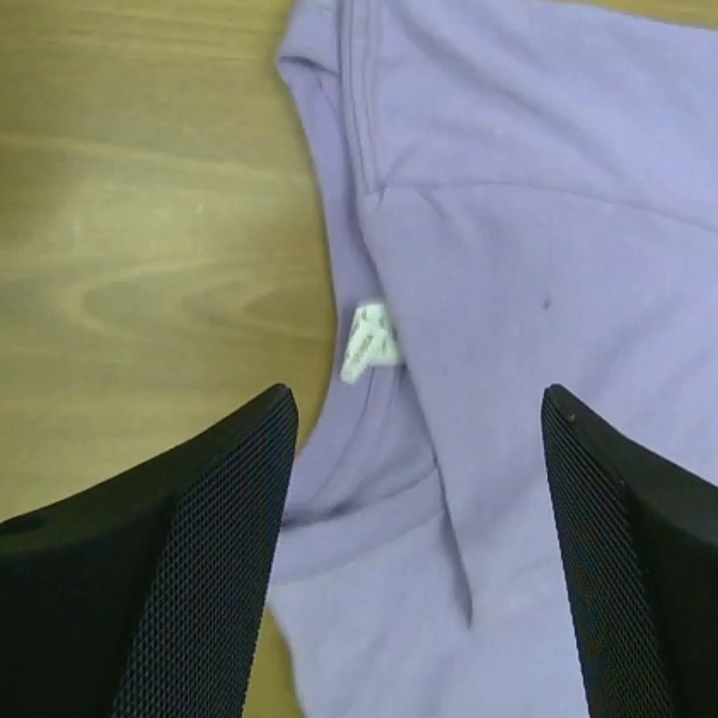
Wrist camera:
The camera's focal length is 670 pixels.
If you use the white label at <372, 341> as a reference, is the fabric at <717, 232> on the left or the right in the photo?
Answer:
right
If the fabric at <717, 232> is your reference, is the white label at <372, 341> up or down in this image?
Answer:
down
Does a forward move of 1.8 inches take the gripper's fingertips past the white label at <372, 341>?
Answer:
no
